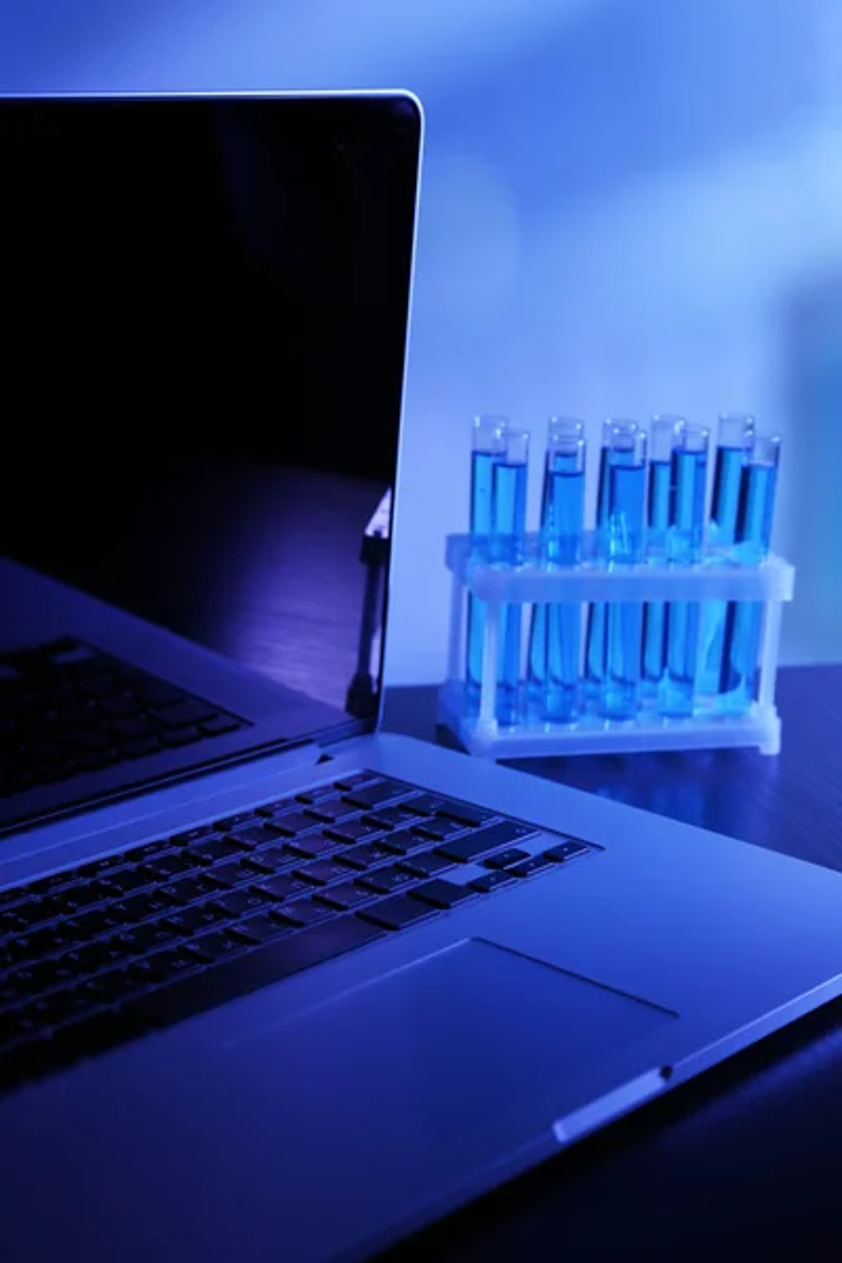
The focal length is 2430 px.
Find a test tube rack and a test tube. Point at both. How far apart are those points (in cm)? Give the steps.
Test tube rack: at (586, 588), depth ≈ 95.8 cm
Test tube: at (565, 556), depth ≈ 97.0 cm
Gap in the image plane ≈ 1.5 cm
Depth gap = 97.0 - 95.8 = 1.2 cm
Straight-line distance = √(gap in the image plane² + depth gap²) = √(1.5² + 1.2²) = 1.9 cm
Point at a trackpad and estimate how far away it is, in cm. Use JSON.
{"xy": [459, 1049], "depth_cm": 69.0}
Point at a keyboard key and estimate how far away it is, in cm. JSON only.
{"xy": [253, 971], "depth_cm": 72.5}
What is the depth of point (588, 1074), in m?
0.680
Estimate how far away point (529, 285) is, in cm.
107.2
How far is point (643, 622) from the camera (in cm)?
99.5
